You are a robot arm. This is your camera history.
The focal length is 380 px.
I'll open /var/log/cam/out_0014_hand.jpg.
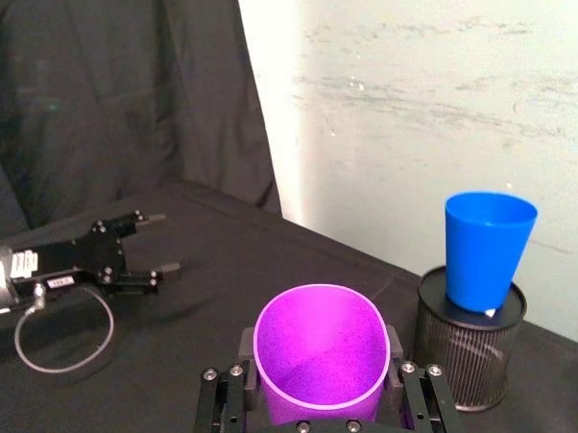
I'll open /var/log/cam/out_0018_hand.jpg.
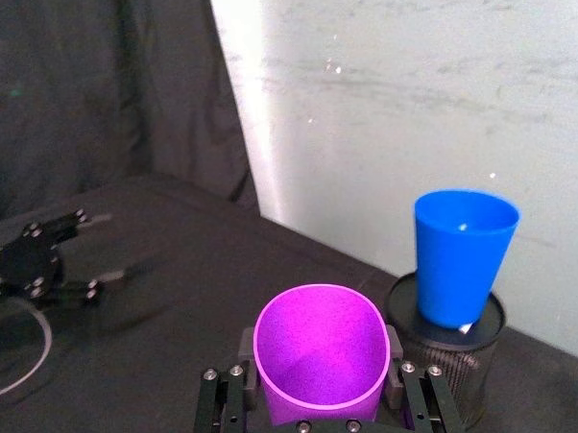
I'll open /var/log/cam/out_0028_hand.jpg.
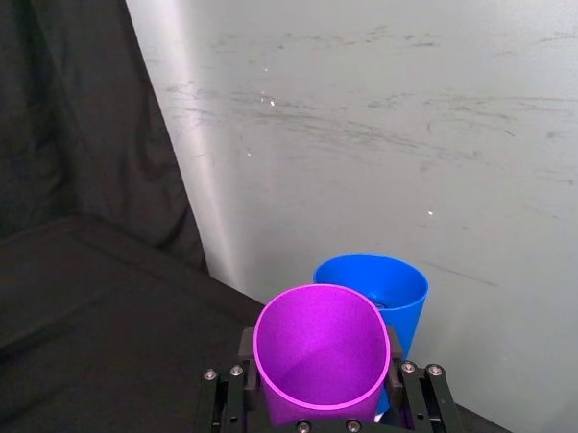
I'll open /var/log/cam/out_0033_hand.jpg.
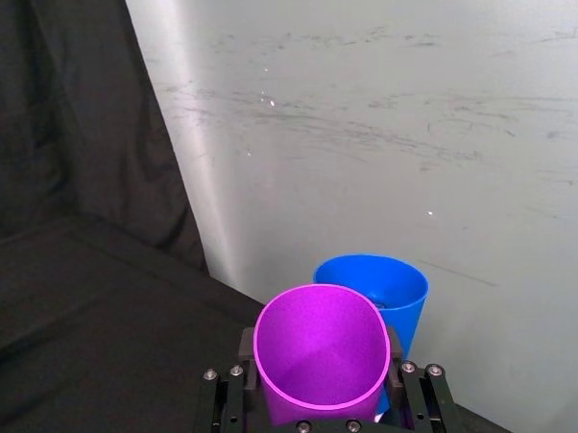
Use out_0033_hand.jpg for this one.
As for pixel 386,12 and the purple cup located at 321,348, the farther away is pixel 386,12.
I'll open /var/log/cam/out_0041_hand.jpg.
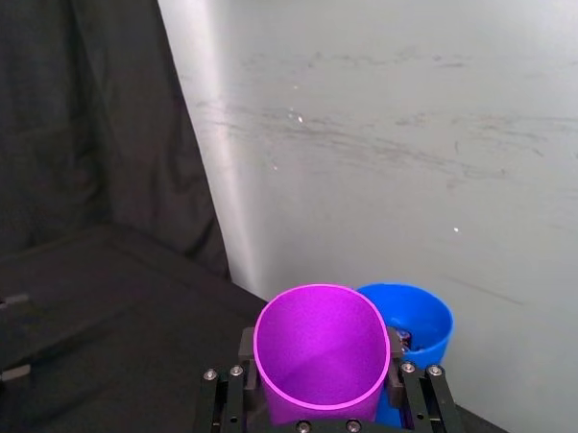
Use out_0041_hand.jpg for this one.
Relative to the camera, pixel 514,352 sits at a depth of 22.7 inches.
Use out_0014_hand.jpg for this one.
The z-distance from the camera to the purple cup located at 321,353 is 6.8 inches.
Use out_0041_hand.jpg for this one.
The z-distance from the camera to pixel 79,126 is 28.7 inches.
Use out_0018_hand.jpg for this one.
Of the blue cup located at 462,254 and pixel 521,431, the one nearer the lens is the blue cup located at 462,254.
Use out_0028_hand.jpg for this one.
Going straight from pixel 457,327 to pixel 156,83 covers 31.5 inches.
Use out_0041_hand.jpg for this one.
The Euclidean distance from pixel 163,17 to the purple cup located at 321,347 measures 30.5 inches.
